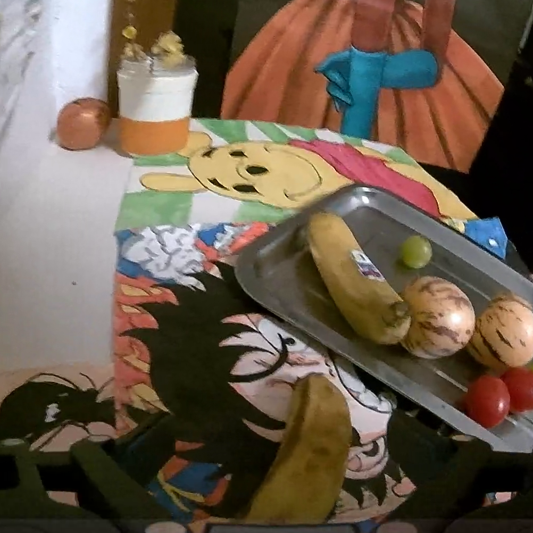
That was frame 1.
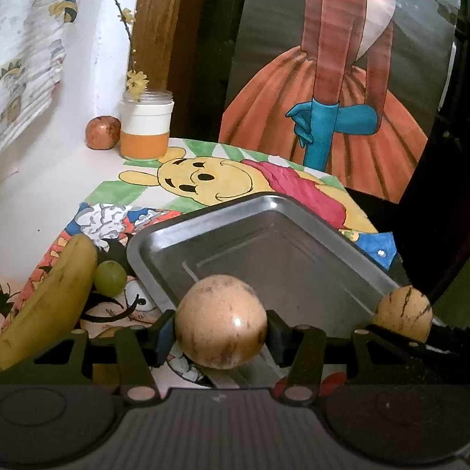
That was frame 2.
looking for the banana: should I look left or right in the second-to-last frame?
Right.
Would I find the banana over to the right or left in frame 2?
Left.
